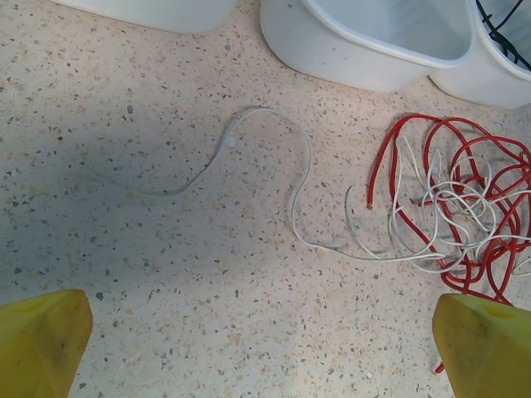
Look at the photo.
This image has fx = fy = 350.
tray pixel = (505, 91)
